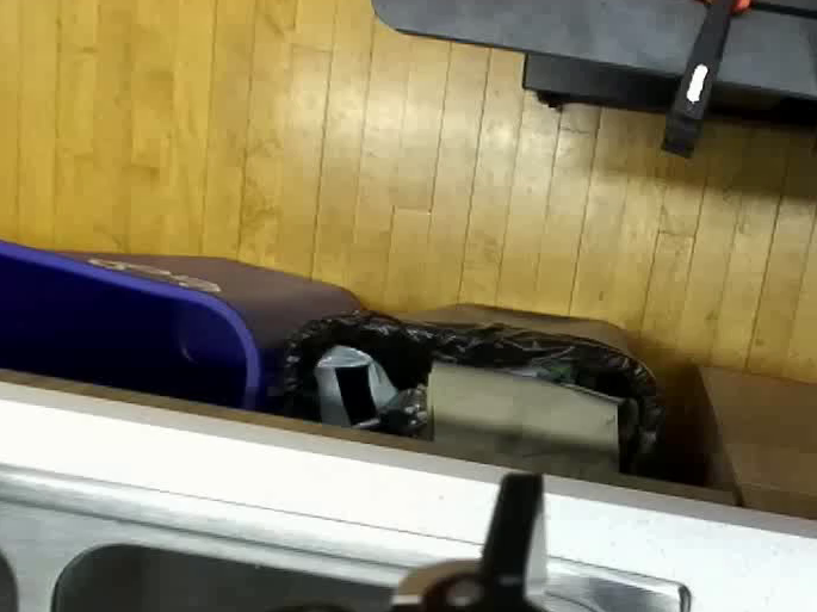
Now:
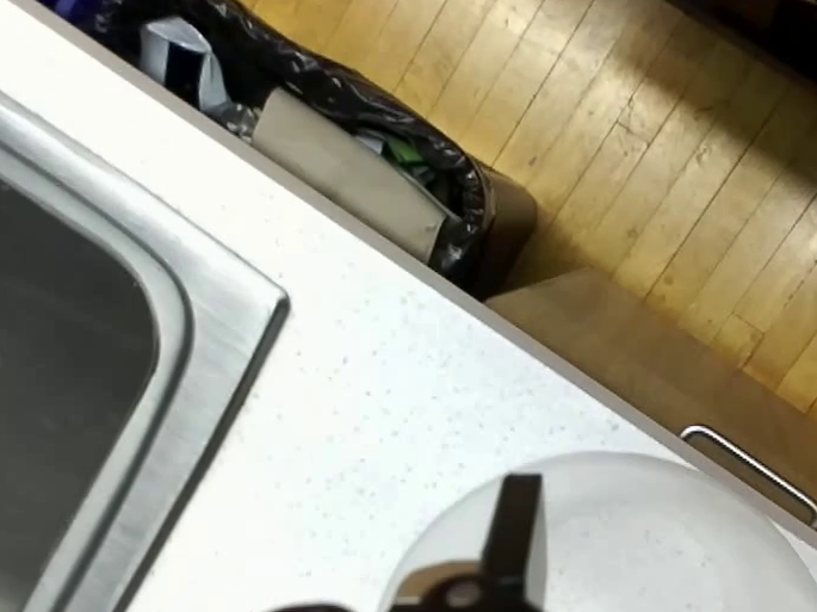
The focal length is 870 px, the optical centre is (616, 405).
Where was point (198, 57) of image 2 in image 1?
[363, 369]
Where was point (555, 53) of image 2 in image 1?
[582, 197]
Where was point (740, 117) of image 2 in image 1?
[761, 179]
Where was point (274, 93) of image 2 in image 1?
[434, 367]
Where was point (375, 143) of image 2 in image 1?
[530, 370]
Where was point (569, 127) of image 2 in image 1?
[620, 253]
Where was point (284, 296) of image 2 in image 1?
[685, 588]
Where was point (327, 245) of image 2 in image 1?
[704, 538]
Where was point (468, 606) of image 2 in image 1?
on the gripper
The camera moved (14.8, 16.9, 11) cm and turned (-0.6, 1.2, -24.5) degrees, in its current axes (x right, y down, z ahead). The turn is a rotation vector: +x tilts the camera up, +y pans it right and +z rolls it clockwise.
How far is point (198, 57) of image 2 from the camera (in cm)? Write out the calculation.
Same point in image 1: (363, 369)
Lens distortion: small
Without the rotation = (363, 369) rotated by (0.6, -1.2, 24.5) degrees = (383, 254)
Disparity in y = 254 − 57 = 197 px
Pixels from centre = 254 − 405 = -151 px
Depth = (focal length × move down − pixels from centre × move ahead) / disparity = (870 × 16.9 − (-151) × 11) / 197 = (14703 − (-1661)) / 197 = 16364 / 197 = 83.1 cm
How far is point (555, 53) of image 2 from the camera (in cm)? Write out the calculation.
Same point in image 1: (582, 197)
Lens distortion: small
Without the rotation = (582, 197) rotated by (0.6, -1.2, 24.5) degrees = (656, 188)
Disparity in y = 188 − 53 = 135 px
Pixels from centre = 188 − 405 = -217 px
Depth = (focal length × move down − pixels from centre × move ahead) / disparity = (870 × 16.9 − (-217) × 11) / 135 = (14703 − (-2387)) / 135 = 17090 / 135 = 126.6 cm
